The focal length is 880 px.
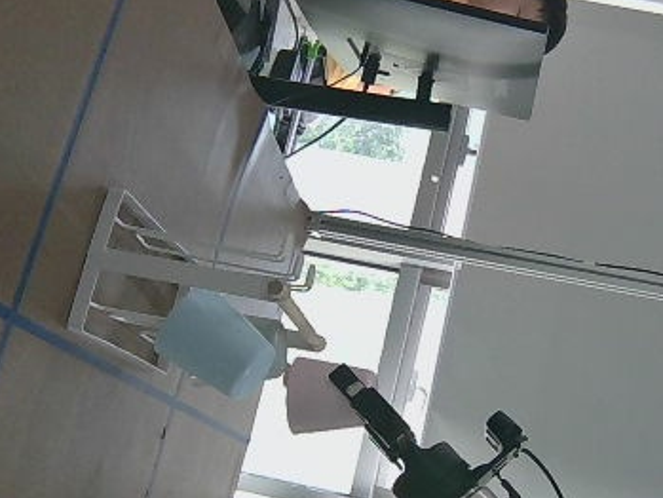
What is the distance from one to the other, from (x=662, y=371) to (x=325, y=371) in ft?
6.18

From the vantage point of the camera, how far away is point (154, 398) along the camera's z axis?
3.263ft

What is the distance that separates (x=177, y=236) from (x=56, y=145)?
0.929 feet

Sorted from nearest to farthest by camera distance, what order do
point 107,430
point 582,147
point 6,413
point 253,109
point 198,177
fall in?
point 6,413 < point 107,430 < point 198,177 < point 253,109 < point 582,147

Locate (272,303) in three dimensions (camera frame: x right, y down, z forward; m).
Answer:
(-0.054, 0.050, 0.825)

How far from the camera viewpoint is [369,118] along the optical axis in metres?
1.31

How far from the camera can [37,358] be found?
0.73m

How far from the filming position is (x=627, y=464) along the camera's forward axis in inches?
96.15

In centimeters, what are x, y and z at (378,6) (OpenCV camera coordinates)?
(5.8, -28.8, 108.0)

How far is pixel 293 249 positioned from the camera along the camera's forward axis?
1.47 meters

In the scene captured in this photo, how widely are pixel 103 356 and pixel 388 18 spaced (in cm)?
54.3

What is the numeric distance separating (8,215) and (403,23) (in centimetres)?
60.4

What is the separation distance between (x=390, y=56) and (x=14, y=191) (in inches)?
27.96

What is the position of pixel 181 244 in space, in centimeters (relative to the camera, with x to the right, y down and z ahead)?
(-16.3, -0.4, 99.0)

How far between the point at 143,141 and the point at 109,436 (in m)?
0.29

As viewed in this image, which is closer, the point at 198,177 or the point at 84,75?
the point at 84,75

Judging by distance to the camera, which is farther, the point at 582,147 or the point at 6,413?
the point at 582,147

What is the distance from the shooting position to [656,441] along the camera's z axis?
8.026 feet

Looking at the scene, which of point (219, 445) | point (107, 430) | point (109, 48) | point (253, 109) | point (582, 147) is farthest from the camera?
point (582, 147)

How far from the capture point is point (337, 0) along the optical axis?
1.10 meters

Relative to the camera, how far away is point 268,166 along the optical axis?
1.26 metres

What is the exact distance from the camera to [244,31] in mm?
1260

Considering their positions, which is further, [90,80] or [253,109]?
[253,109]
